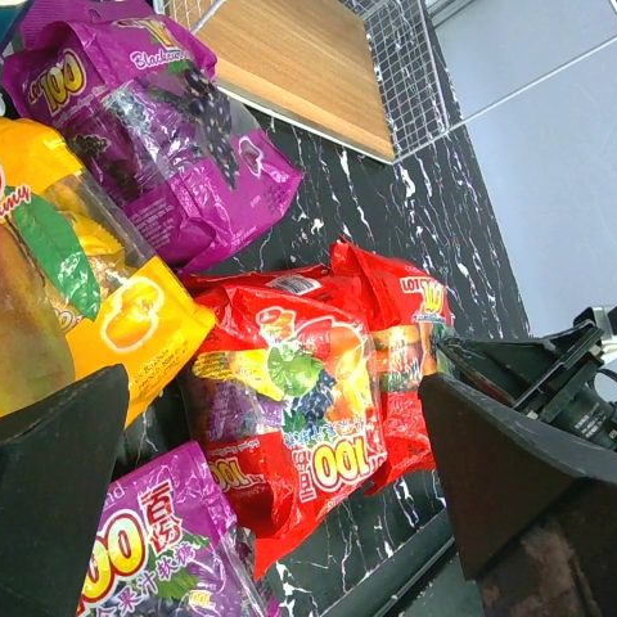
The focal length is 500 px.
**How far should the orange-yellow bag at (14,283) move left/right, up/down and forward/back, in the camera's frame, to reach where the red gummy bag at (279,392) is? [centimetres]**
Right: 10.5 cm / down: 5.9 cm / forward: 9.8 cm.

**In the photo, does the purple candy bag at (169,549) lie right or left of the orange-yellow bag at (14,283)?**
Right.

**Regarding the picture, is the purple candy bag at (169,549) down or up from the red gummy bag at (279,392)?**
Down.

